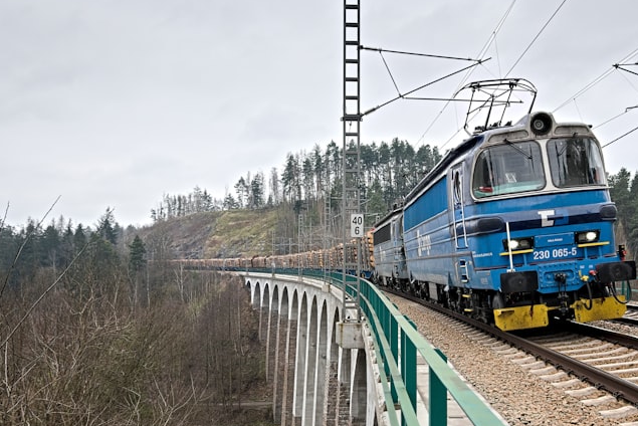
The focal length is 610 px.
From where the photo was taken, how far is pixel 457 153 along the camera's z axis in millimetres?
10736

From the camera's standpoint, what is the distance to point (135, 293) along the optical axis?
29691 millimetres

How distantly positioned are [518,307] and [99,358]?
10531 millimetres

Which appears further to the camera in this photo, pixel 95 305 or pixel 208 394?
pixel 208 394

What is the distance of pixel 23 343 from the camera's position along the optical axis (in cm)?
1451

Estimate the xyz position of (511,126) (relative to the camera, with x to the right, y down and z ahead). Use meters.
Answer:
(3.16, -1.41, 9.86)

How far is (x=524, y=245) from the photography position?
9.20 meters

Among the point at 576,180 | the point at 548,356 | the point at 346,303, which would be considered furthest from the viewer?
the point at 346,303

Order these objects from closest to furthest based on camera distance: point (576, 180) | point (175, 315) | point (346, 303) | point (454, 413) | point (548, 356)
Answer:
1. point (454, 413)
2. point (548, 356)
3. point (576, 180)
4. point (346, 303)
5. point (175, 315)

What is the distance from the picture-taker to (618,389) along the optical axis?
5768 mm

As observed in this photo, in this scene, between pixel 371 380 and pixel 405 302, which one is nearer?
pixel 371 380

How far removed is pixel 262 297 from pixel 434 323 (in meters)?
44.2

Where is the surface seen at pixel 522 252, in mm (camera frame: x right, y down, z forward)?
(3139, 612, 9135)

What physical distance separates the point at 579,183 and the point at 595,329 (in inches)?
99.3

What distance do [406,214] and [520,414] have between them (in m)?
12.3

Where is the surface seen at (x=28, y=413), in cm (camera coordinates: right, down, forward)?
(-426, 295, 893)

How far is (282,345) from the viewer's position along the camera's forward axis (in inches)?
1690

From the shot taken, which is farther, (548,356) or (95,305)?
(95,305)

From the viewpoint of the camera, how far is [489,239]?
928 cm

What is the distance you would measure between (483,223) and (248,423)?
35658 millimetres

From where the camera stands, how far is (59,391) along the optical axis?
10.9 metres

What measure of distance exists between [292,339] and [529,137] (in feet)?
101

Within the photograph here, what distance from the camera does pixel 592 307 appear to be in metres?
9.21
